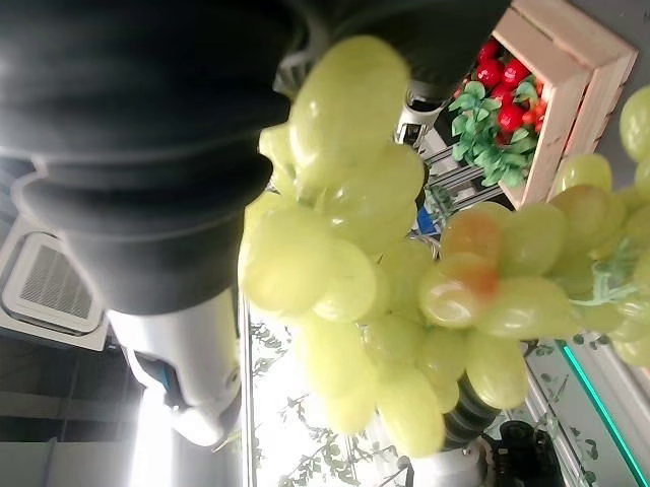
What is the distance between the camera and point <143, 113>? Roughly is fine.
It's about 8 centimeters away.
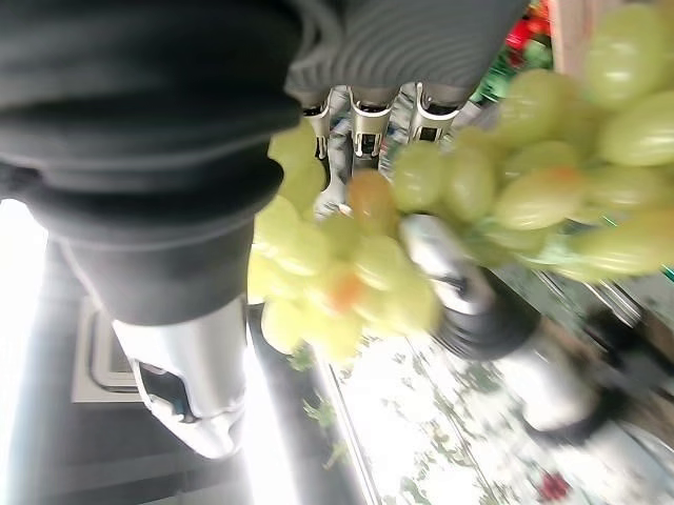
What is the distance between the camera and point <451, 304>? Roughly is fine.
It's about 17 centimeters away.
